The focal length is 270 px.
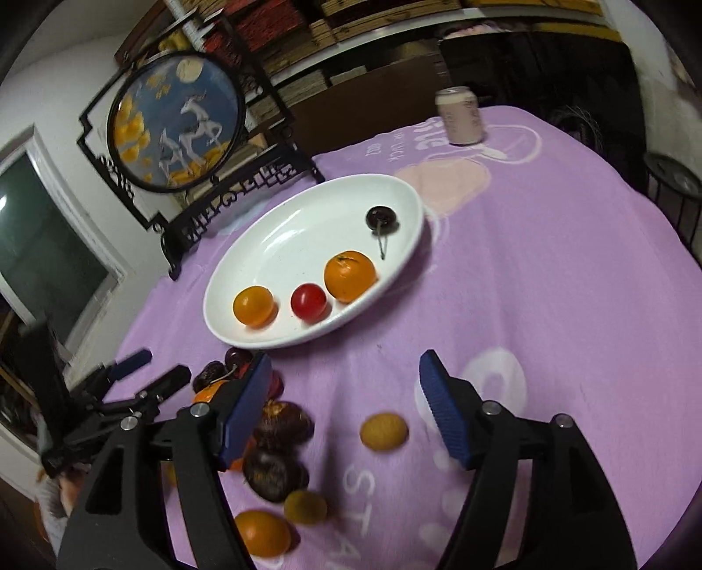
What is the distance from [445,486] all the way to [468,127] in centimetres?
42.7

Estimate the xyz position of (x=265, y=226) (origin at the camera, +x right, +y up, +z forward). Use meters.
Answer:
(-0.115, 0.084, 0.362)

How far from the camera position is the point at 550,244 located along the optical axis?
168 mm

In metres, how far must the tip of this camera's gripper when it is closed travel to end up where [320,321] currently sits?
0.093

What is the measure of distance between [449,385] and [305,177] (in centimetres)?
53.2

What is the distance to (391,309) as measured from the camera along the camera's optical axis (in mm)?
207

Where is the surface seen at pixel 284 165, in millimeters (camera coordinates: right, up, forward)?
(-131, 248, 509)

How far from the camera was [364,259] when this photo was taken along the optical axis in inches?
8.00

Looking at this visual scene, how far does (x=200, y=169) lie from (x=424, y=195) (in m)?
0.437

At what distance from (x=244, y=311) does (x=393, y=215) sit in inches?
6.54

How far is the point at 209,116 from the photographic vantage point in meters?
0.392

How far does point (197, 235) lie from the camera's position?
54.2 centimetres

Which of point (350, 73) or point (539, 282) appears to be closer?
point (539, 282)

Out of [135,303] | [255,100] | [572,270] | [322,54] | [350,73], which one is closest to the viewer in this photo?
[572,270]

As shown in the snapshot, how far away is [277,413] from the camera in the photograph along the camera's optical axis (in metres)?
0.157

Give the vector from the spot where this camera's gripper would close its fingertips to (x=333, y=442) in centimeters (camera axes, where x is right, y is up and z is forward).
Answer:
(-1.0, -6.3, 2.3)

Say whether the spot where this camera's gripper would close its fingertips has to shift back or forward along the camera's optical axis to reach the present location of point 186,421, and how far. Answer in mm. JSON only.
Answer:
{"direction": "back", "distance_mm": 64}

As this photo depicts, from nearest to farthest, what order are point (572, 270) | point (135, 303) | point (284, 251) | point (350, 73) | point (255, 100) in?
point (572, 270) → point (284, 251) → point (350, 73) → point (255, 100) → point (135, 303)

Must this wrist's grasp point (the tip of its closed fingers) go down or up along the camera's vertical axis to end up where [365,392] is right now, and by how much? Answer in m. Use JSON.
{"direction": "down", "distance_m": 0.033}

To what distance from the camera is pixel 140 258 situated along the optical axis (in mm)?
1116

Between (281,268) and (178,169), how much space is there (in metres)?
0.366

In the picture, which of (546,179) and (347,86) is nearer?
(546,179)

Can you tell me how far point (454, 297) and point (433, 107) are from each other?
3.347 feet

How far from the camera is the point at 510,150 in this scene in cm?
28.3

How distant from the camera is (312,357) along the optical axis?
0.683 feet

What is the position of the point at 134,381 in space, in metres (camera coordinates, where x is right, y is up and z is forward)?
(-0.335, -0.150, 0.305)

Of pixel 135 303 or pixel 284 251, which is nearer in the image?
pixel 284 251
